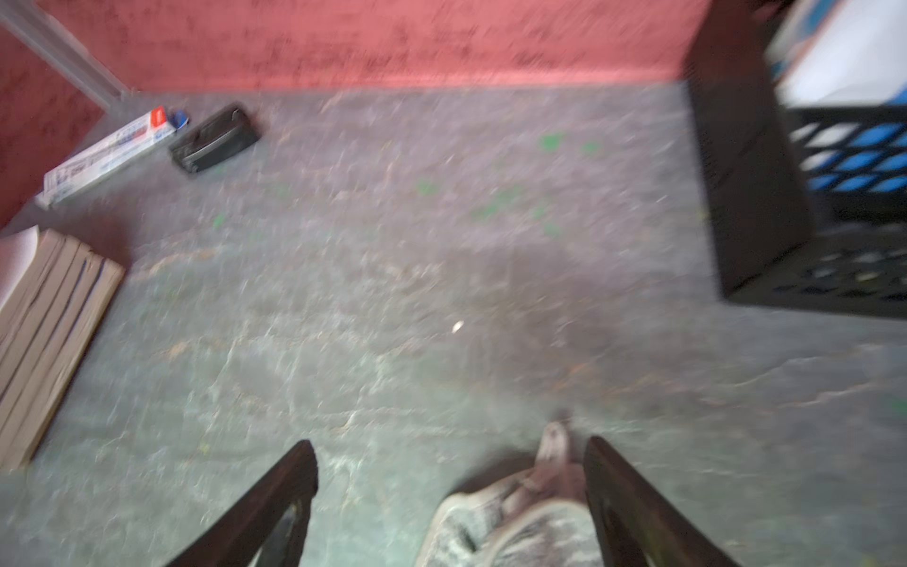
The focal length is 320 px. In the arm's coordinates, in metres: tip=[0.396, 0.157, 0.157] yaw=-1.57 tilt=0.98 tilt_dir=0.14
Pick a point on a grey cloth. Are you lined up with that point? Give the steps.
Grey cloth: at (515, 515)
Spot straight below the gripper: (490, 465)
Offset right in the picture ~ 0.015 m
Offset up in the picture ~ -0.023 m
Picture right, in the arm's axes = (cos(yaw), sin(yaw)) = (cos(-1.57), sin(-1.57)) = (0.001, -1.000)
Picture up, in the arm's axes = (-sin(yaw), cos(yaw)) = (1.000, 0.001)
Move = offset right * picture right + offset up * picture up = 0.015 * (0.001, -1.000) + (-0.023) * (1.000, 0.001) = (-0.023, -0.015) m
Target = tip + move = (0.396, 0.157) + (-0.023, -0.015) = (0.373, 0.142) m
Distance to move = sqrt((-0.023)**2 + (-0.015)**2) = 0.027 m
Lined up (within 0.02 m)? 0.027 >= 0.02, so no
